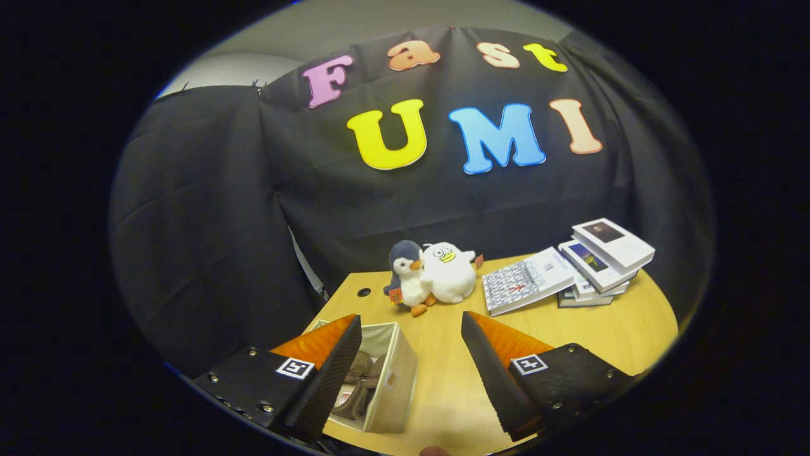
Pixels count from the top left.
Operator: Which direction in the image, down or up, should the storage box at (383, 337) be moved toward the penguin plush at (406, 261)?
Robot: Up
Operator: Considering only width, is the white duck plush at (448, 274) too wide to pass between fingers opened to 300 mm? Yes or no?
Robot: No
Operator: How should the storage box at (383, 337) be displaced, using the camera's left/right, up/down and forward/back directions, so that it sits where the white duck plush at (448, 274) is? Answer in mm. No need to be exact.
Robot: Right by 157 mm; up by 109 mm; forward by 194 mm
Operator: Seen from the camera, does the storage box at (383, 337) appear farther or closer than the penguin plush at (406, 261)?
Robot: Closer
